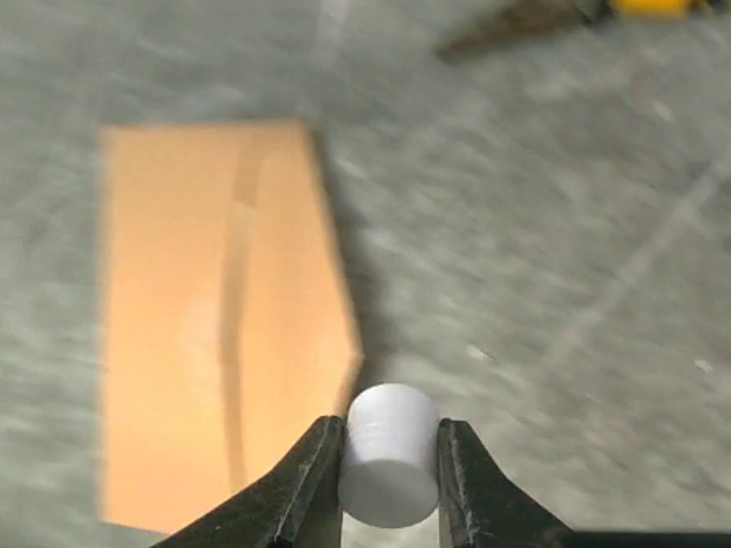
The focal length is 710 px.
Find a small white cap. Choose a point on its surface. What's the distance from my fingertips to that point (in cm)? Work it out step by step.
Where the fingertips would meet: pixel (396, 433), depth ~ 14.9 cm
Small white cap: pixel (389, 486), depth ~ 13.0 cm
Forward = object depth - fingertip depth = 13.0 - 14.9 = -1.9 cm
Right of the fingertips ~ -0.1 cm
Down from the fingertips ~ 0.7 cm
Total distance = sqrt(forward**2 + right**2 + down**2) = sqrt((-1.9)**2 + (-0.1)**2 + 0.7**2) = 2.0 cm
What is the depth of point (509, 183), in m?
0.319
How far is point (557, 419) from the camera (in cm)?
32.0
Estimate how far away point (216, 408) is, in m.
0.370
